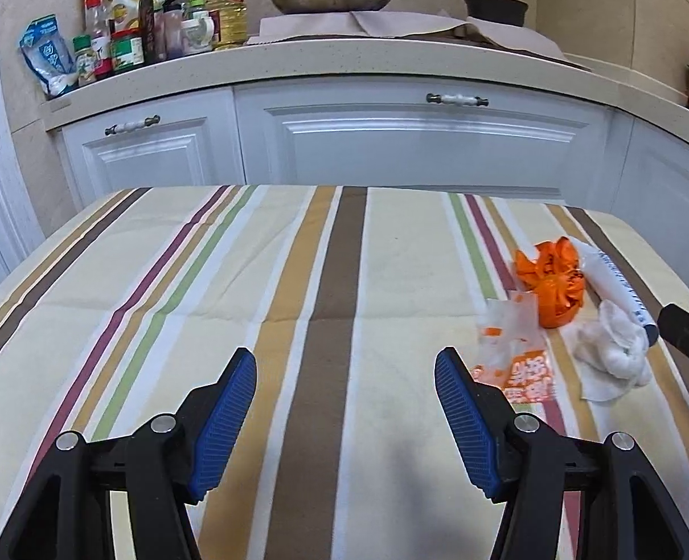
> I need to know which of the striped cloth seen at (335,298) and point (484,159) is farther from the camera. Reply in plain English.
Of the striped cloth seen at (335,298) and point (484,159), the one sitting further away is point (484,159).
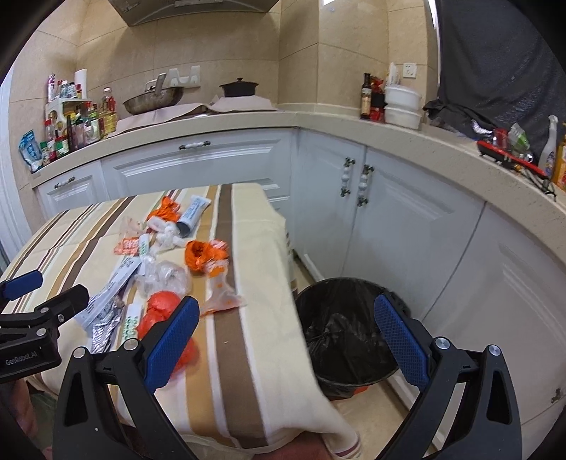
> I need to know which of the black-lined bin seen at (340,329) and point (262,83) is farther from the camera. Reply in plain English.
Of the black-lined bin seen at (340,329) and point (262,83), the one sitting further away is point (262,83).
